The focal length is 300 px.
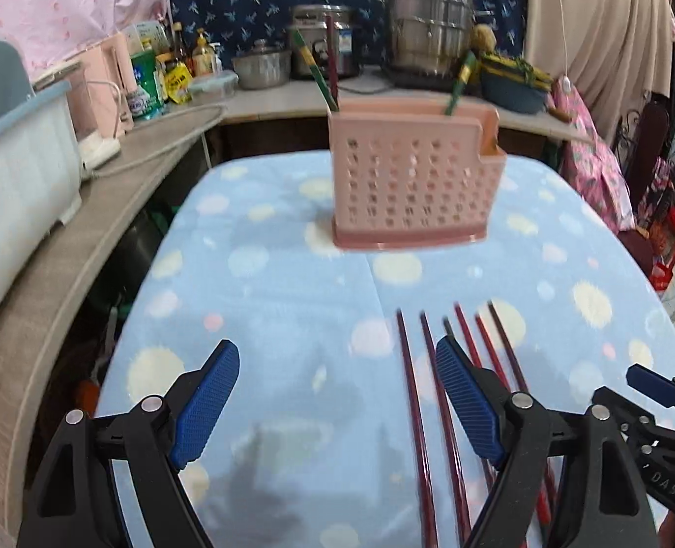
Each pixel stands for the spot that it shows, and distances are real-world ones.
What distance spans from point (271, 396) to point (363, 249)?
0.18 metres

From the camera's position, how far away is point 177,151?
15.88 inches

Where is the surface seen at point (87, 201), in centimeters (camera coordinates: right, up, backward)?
(-36.1, 9.9, -31.7)

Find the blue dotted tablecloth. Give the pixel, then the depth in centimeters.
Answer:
(285, 293), 28.7 centimeters

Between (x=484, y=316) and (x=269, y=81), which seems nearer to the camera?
(x=484, y=316)

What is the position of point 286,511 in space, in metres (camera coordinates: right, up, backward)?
(-0.033, -0.161, -0.156)

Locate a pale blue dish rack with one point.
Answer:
(0, 170)

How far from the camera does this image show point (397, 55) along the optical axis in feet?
2.37

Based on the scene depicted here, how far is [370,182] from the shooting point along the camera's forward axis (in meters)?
0.27

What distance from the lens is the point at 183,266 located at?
31.4 cm

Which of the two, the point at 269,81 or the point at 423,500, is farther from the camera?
the point at 269,81

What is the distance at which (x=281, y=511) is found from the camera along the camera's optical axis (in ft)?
0.51

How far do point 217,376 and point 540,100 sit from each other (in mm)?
998

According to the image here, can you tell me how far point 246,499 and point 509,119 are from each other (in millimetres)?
886

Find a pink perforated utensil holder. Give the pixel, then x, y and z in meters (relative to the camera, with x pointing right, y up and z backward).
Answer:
[413,180], at (0.072, 0.087, -0.268)

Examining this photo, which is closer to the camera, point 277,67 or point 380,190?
point 380,190

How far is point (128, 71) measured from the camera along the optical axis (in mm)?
417

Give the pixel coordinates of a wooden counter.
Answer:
(64,244)

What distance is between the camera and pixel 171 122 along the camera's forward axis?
525 mm

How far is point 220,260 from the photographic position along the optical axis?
0.32m

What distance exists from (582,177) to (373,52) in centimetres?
92.6
